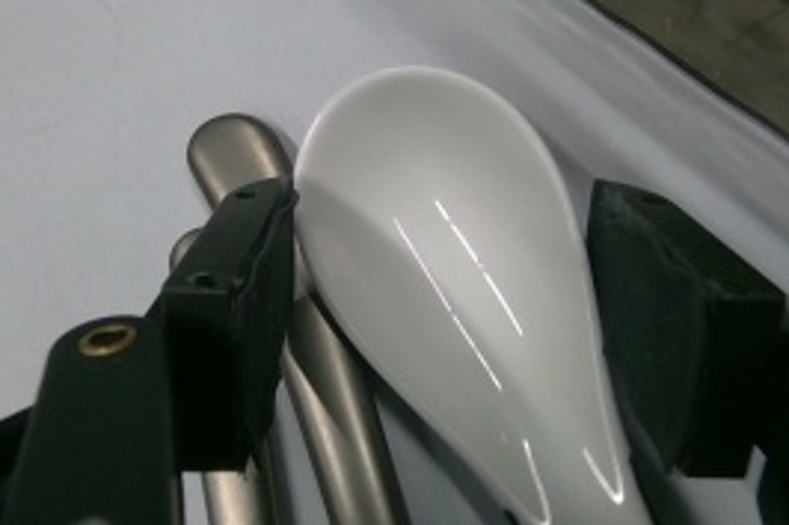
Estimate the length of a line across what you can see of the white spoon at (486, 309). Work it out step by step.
Actual size ≈ 3.3 cm
Edge pixels: (353, 346), (588, 282)
Apparent size = √((588 − 353)² + (346 − 282)²) = 244 px
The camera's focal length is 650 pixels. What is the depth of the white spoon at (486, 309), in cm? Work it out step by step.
Depth = focal length × actual size / apparent size = 650 × 3.3 / 244 = 8.8 cm
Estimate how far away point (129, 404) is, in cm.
5.5
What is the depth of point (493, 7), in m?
0.133
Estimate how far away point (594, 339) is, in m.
0.083
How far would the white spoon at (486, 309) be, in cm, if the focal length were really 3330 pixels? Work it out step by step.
Depth = focal length × actual size / apparent size = 3330 × 3.3 / 244 = 45.0 cm
